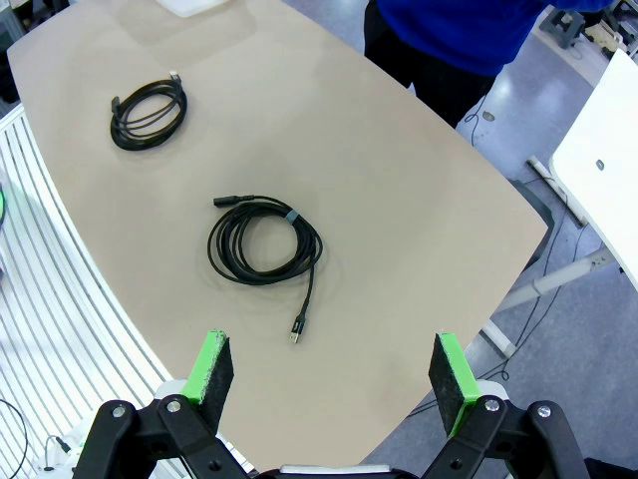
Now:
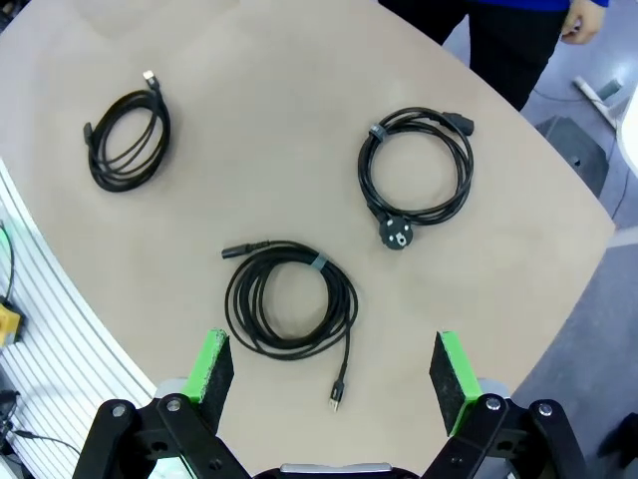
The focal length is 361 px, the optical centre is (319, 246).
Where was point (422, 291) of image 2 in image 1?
[376, 249]
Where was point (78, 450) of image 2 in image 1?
[21, 413]
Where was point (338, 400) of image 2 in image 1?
[298, 332]
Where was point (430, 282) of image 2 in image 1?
[383, 243]
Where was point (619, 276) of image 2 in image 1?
[570, 335]
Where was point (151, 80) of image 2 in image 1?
[174, 76]
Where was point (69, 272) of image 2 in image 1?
[70, 208]
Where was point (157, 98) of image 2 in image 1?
[178, 89]
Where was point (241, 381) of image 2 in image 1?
[211, 311]
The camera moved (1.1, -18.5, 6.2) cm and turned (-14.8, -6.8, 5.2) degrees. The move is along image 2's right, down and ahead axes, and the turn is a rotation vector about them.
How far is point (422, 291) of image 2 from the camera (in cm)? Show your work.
Match in image 1: (376, 249)
Lens distortion: small
Without the rotation = (376, 249) rotated by (14.8, 6.8, -5.2) degrees = (420, 145)
Disparity in y = 145 - 291 = -146 px
Pixels from centre = 145 - 246 = -101 px
Depth = (focal length * move down - pixels from centre * move ahead) / disparity = (361 * (-18.5) - (-101) * 6.2) / (-146) = (-6678.5 - (-626.2)) / (-146) = -6052.3 / (-146) = 41.5 cm
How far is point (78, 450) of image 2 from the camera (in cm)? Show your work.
Match in image 1: (21, 413)
Lens distortion: too large to triangulate
Depth ≈ 52.9 cm
